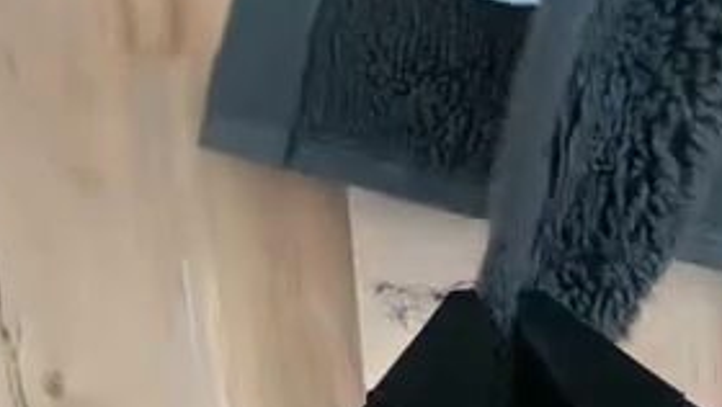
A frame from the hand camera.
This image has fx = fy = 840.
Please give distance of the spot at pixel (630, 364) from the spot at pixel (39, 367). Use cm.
14.7
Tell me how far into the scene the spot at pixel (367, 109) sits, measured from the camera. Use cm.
17.0
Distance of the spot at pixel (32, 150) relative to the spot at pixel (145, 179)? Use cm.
2.4
